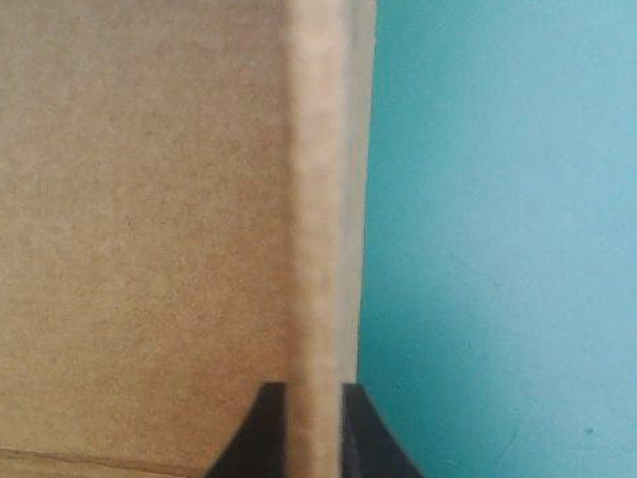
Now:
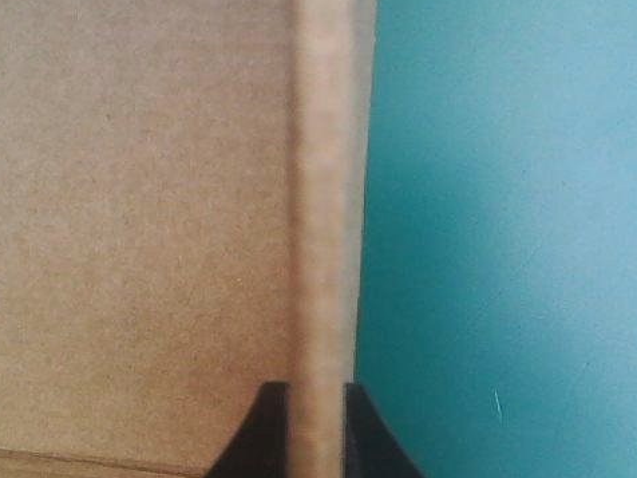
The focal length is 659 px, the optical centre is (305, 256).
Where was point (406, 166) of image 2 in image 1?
[398, 174]
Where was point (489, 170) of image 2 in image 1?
[457, 176]
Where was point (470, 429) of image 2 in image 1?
[443, 354]
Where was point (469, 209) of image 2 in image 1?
[443, 202]
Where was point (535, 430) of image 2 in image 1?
[489, 352]
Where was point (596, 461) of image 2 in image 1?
[531, 371]
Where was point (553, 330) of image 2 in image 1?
[501, 283]
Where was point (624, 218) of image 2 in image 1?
[548, 207]
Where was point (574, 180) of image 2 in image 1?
[515, 182]
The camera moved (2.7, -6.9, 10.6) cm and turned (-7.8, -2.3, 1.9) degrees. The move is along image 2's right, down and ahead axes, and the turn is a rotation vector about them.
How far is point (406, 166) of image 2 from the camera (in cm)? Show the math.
Same point in image 1: (398, 174)
Lens distortion: small
Corrected for the turn = (398, 174) rotated by (7.8, 2.3, -1.9) degrees = (424, 76)
Disparity in y = 76 − 166 = -90 px
Pixels from centre = 76 − 256 = -180 px
Depth = (focal length × move down − pixels from centre × move ahead) ÷ disparity = (659 × (-6.9) − (-180) × 10.6) ÷ (-90) = (-4547.1 − (-1908)) ÷ (-90) = -2639.1 ÷ (-90) = 29.3 cm
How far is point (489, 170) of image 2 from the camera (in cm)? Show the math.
Same point in image 1: (457, 176)
Lens distortion: small
Corrected for the turn = (457, 176) rotated by (7.8, 2.3, -1.9) degrees = (485, 76)
Disparity in y = 76 − 170 = -94 px
Pixels from centre = 76 − 256 = -180 px
Depth = (focal length × move down − pixels from centre × move ahead) ÷ disparity = (659 × (-6.9) − (-180) × 10.6) ÷ (-94) = (-4547.1 − (-1908)) ÷ (-94) = -2639.1 ÷ (-94) = 28.1 cm
